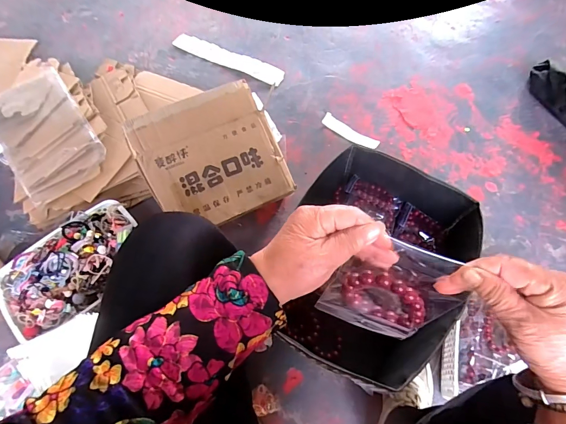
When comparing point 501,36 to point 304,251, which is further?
point 501,36

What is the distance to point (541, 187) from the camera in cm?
91.3

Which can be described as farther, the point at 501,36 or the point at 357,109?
the point at 501,36

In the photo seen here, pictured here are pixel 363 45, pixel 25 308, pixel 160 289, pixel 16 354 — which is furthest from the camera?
pixel 363 45

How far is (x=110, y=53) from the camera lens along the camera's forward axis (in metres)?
1.083

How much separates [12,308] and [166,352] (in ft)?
2.022

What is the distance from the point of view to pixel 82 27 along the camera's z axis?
114.6cm

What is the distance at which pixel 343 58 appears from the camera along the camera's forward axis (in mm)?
1117

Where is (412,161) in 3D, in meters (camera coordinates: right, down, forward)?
(0.356, -0.140, 0.942)

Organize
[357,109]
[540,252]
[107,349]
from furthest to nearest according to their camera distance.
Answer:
[357,109]
[540,252]
[107,349]

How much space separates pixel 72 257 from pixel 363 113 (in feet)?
2.737

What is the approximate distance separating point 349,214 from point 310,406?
0.568 meters

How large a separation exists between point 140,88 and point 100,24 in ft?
1.476

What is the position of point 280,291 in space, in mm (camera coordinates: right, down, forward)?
(-2, 64, 273)

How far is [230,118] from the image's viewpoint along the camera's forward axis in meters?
0.720

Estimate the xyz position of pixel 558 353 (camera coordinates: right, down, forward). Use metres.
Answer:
(0.192, 0.099, 0.239)

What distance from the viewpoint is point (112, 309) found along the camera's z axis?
33.7 cm

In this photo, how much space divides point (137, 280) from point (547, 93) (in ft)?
3.916

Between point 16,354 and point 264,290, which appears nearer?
point 264,290

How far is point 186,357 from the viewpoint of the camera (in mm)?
256

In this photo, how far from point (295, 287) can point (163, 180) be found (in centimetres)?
50.0

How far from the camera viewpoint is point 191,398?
10.07 inches

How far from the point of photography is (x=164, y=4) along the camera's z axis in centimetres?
121.9
